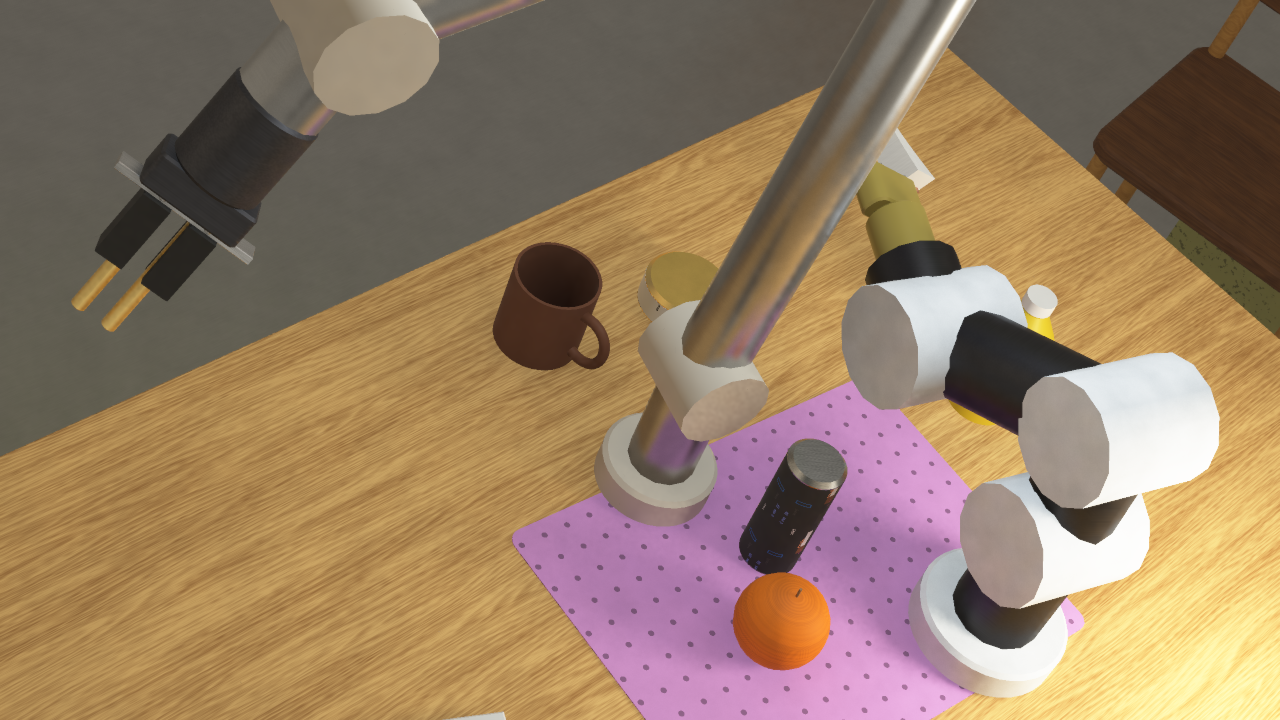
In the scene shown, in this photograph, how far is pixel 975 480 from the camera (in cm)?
191.9

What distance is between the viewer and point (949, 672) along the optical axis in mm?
1744

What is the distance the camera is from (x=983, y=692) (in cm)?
174.6

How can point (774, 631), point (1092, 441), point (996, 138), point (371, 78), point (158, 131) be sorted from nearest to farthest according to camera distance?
point (371, 78)
point (1092, 441)
point (774, 631)
point (996, 138)
point (158, 131)

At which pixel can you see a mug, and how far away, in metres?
(544, 324), 1.806 metres

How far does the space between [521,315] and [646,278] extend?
161 millimetres

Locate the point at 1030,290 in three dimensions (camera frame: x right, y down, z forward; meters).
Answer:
(0.359, -0.064, 1.884)

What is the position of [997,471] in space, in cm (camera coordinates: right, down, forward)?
(33.8, 10.5, 193.4)

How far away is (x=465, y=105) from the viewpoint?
136.69 inches

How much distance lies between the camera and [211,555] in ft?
5.328

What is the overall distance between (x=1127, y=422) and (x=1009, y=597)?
0.660ft

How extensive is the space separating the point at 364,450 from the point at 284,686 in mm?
245

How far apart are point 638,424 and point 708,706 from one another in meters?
0.250

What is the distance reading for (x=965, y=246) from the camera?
2.134 metres

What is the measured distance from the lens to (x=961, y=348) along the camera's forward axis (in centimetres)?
164.1

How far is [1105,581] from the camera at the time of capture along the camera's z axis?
168.8 centimetres

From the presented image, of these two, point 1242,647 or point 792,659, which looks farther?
point 1242,647

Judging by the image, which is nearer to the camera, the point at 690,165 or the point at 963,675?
the point at 963,675
